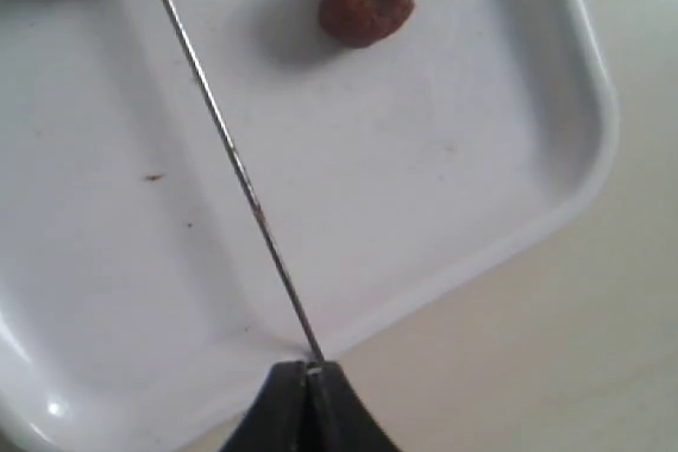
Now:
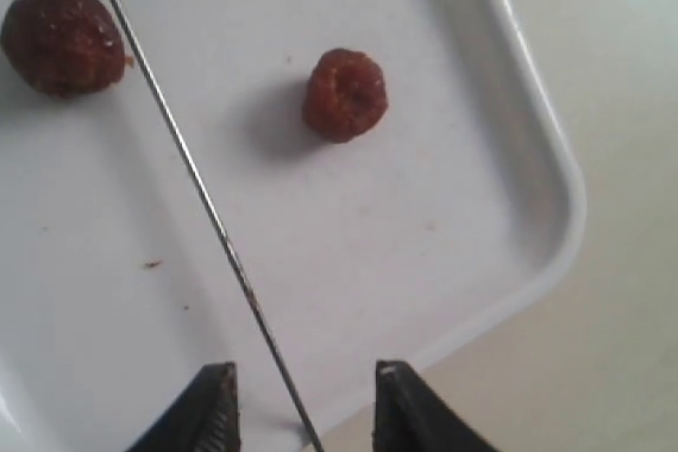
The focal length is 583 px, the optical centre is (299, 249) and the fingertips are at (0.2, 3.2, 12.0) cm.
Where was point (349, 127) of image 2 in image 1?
[370, 29]
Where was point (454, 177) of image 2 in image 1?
[480, 93]
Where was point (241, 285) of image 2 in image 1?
[248, 198]
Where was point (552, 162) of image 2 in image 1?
[586, 80]
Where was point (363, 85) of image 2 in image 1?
out of view
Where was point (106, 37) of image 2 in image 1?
out of view
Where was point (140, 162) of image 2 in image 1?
[142, 63]
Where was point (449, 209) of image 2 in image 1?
[471, 129]
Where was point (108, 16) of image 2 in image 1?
out of view
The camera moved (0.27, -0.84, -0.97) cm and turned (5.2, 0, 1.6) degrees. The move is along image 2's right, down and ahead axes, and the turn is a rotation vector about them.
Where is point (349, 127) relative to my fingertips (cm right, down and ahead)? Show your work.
In image 1: (370, 29)
Lens distortion: small
Without the rotation = (370, 29) rotated by (-5.2, 0, -1.6) degrees = (363, 86)
Disparity in y = 86 - 127 = -41 px
Pixels from centre = 86 - 249 = -163 px
Depth = (focal length × move down - pixels from centre × move ahead) / disparity = (583 × (-0.84) - (-163) × (-0.97)) / (-41) = (-489.72 - 158.11) / (-41) = -647.83 / (-41) = 15.8 cm
Right of the camera = (x - centre x) × depth / focal length = (349 - 299) × 15.8 / 583 = 1.4 cm
Down from the camera = (y - centre y) × depth / focal length = (127 - 249) × 15.8 / 583 = -3.3 cm
From the fingertips = (right, down, depth) - fingertips = (1.4, -3.3, 15.8) - (0.2, 3.2, 12.0) = (1.2, -6.5, 3.8) cm
Between the fingers? no
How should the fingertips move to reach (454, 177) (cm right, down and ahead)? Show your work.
In image 1: (480, 93)
Lens distortion: small
Without the rotation = (480, 93) rotated by (-5.2, 0, -1.6) degrees = (473, 144)
Disparity in y = 144 - 177 = -33 px
Pixels from centre = 144 - 249 = -105 px
Depth = (focal length × move down - pixels from centre × move ahead) / disparity = (583 × (-0.84) - (-105) × (-0.97)) / (-33) = (-489.72 - 101.85) / (-33) = -591.57 / (-33) = 17.9 cm
Right of the camera = (x - centre x) × depth / focal length = (454 - 299) × 17.9 / 583 = 4.8 cm
Down from the camera = (y - centre y) × depth / focal length = (177 - 249) × 17.9 / 583 = -2.2 cm
From the fingertips = (right, down, depth) - fingertips = (4.8, -2.2, 17.9) - (0.2, 3.2, 12.0) = (4.6, -5.4, 5.9) cm
Between the fingers? no
